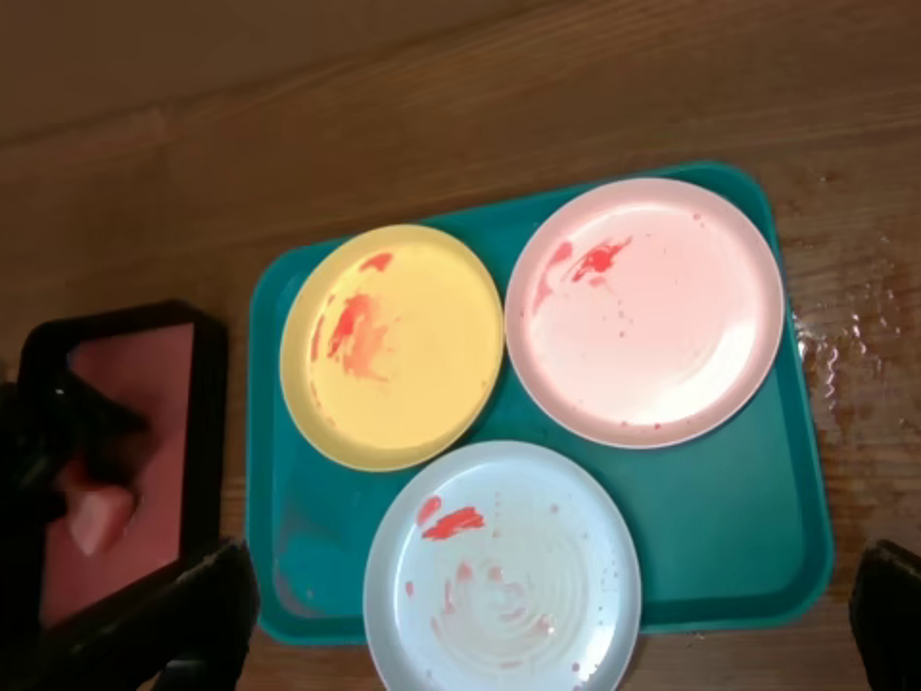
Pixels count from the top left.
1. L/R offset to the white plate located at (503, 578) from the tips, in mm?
33 mm to the left or so.
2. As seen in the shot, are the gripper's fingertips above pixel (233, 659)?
Yep.
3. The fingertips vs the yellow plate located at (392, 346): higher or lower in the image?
The fingertips are lower in the image.
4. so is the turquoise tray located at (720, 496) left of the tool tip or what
Nope.
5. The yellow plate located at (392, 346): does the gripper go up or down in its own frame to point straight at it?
For pointing at the yellow plate located at (392, 346), the required vertical shift in the gripper's frame is down.
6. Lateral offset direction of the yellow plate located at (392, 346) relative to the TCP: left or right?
Left for the yellow plate located at (392, 346).
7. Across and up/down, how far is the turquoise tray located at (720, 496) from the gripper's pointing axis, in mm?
The gripper should go 106 mm to the right and 182 mm down.
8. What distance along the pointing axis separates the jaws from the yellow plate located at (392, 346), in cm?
It's 36.2 cm.
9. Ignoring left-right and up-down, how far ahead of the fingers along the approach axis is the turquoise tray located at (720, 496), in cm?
About 24.9 cm.
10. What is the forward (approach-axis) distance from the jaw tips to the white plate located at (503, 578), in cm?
About 23.8 cm, forward only.
